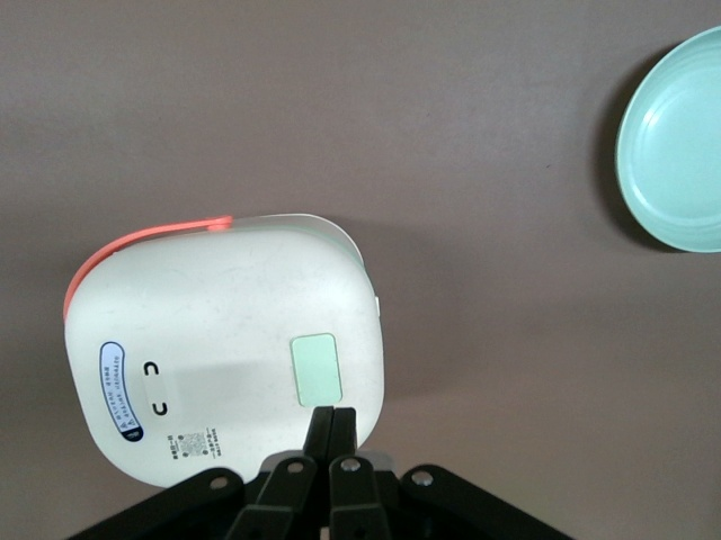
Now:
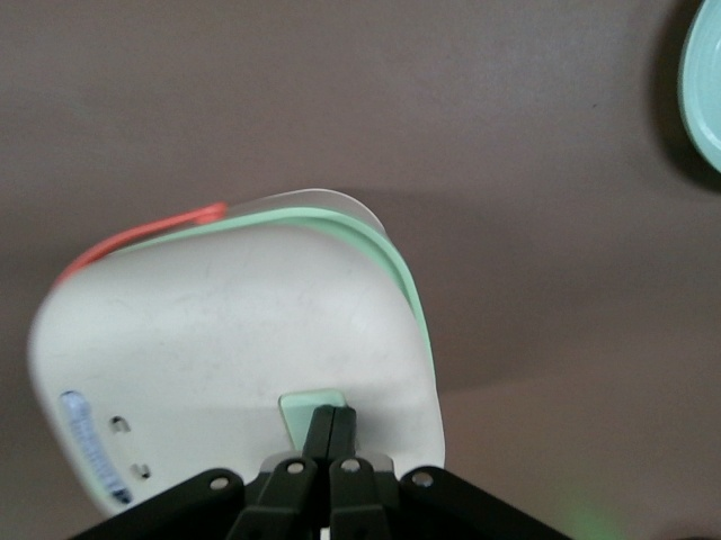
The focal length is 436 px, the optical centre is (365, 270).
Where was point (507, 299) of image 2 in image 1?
[466, 325]
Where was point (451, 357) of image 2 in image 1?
[413, 373]
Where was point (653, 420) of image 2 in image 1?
[591, 447]
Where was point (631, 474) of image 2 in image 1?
[570, 496]
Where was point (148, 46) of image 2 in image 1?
[177, 82]
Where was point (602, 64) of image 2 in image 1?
[555, 133]
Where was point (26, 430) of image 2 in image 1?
[20, 407]
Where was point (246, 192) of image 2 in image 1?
[246, 211]
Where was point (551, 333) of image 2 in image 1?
[503, 359]
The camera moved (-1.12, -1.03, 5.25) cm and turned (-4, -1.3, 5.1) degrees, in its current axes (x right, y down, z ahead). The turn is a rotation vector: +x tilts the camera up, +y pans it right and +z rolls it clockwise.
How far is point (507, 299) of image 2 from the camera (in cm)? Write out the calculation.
Same point in image 1: (466, 325)
Lens distortion: small
Without the rotation = (466, 325) rotated by (4, 1.3, -5.1) degrees = (479, 285)
Disparity in x = 479 - 507 = -28 px
Pixels from centre = 479 - 365 = 114 px
Depth = (focal length * move right - pixels from centre * move ahead) / disparity = (436 * (-1.12) - 114 * 5.25) / (-28) = (-488.32 - 598.5) / (-28) = -1086.82 / (-28) = 38.8 cm
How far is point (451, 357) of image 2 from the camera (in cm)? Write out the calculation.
Same point in image 1: (413, 373)
Lens distortion: small
Without the rotation = (413, 373) rotated by (4, 1.3, -5.1) degrees = (430, 337)
Disparity in x = 430 - 451 = -21 px
Pixels from centre = 430 - 365 = 65 px
Depth = (focal length * move right - pixels from centre * move ahead) / disparity = (436 * (-1.12) - 65 * 5.25) / (-21) = (-488.32 - 341.25) / (-21) = -829.57 / (-21) = 39.5 cm
